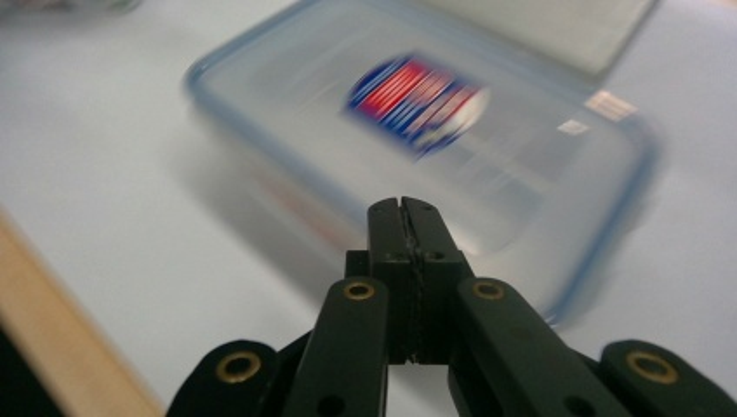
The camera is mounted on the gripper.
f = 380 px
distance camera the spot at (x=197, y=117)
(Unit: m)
0.258
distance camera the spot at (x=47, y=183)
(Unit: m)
0.228
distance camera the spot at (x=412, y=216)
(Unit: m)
0.103
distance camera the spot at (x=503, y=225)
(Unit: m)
0.218
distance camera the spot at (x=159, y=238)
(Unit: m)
0.212
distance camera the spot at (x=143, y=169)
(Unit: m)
0.235
